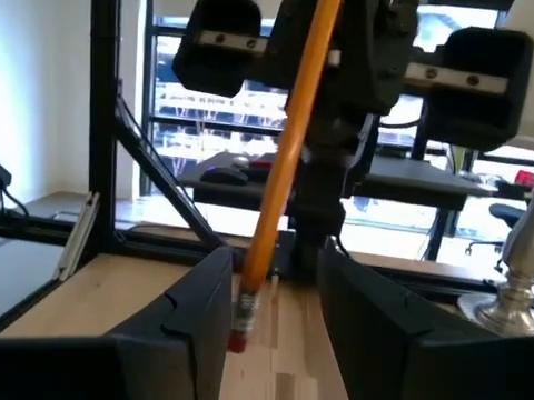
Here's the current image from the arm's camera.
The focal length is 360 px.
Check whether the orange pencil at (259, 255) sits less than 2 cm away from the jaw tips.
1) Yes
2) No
1
